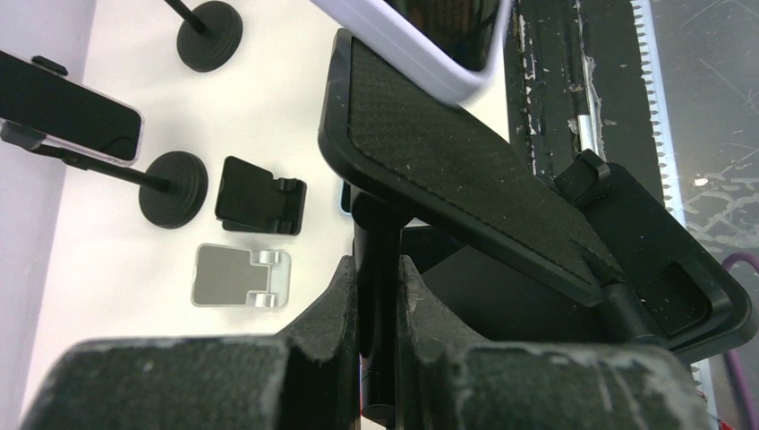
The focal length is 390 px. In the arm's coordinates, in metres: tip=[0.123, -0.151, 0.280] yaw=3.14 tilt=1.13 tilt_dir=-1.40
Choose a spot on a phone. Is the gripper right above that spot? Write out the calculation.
Phone: at (421, 40)
Where the gripper would land: (473, 288)
Gap right in the image: about 0.029 m, ignoring height (the point only appears left of the landing spot because of the viewpoint)
Gap up in the image: about 0.060 m
Image right, in the arm's axes = (cos(yaw), sin(yaw)) = (cos(3.14), sin(3.14)) = (-1.000, 0.002)
Image up, in the arm's axes = (-sin(yaw), cos(yaw)) = (-0.002, -1.000)
Move = gap right * image right + gap up * image up = 0.029 * (-1.000, 0.002) + 0.060 * (-0.002, -1.000) = (-0.029, -0.060) m
New position = tip + move = (0.123, -0.151) + (-0.029, -0.060) = (0.094, -0.211) m
Length of the move = sqrt((-0.029)^2 + (-0.060)^2) = 0.067 m
Lined up (within 0.02 m)? 0.067 >= 0.02, so no
